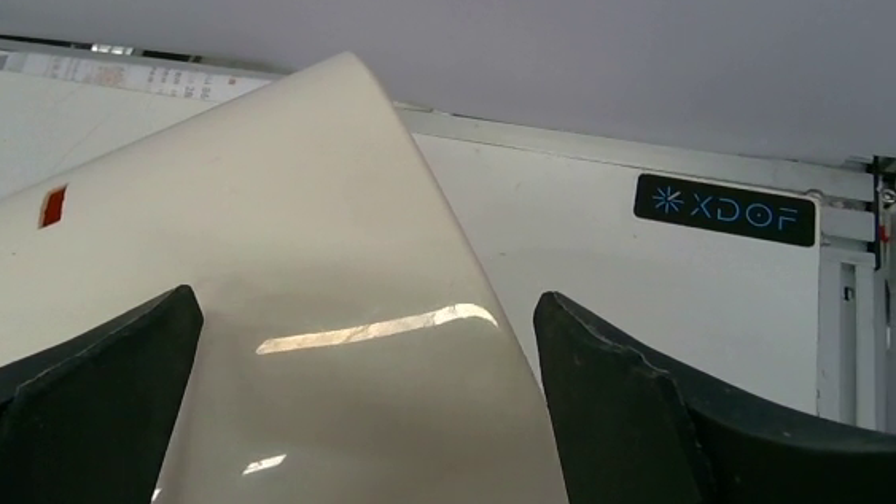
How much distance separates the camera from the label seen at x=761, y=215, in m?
About 0.406 m.
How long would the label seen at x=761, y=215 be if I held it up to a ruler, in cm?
About 11.1 cm.
